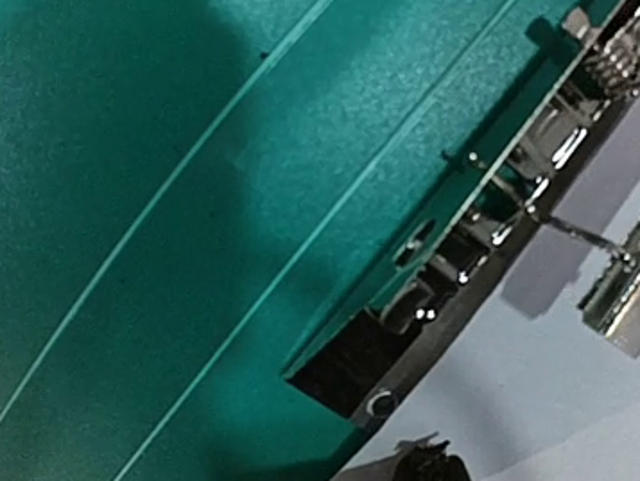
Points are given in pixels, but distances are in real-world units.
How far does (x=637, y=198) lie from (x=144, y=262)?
73 mm

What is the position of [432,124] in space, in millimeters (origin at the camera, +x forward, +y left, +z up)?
(82, -15, 16)

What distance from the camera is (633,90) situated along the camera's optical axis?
0.260 feet

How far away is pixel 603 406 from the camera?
9.4cm

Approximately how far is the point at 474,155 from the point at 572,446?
5.4cm

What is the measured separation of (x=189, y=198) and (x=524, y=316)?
0.167ft

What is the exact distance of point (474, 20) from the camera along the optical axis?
0.079m

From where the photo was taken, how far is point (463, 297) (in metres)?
0.084

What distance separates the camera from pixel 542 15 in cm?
8.0

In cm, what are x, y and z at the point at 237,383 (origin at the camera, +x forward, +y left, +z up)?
(8.7, 1.2, -2.0)

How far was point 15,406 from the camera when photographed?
83 mm

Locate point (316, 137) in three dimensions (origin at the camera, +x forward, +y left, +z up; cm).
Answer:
(8.0, 0.1, 1.4)

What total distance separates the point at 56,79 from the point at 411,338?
59 mm

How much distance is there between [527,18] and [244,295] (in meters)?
0.056

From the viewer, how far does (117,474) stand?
0.088 m

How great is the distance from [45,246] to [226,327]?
0.027 metres

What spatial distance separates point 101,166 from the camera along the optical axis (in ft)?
0.255

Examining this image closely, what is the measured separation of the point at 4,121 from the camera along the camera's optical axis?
0.075 m
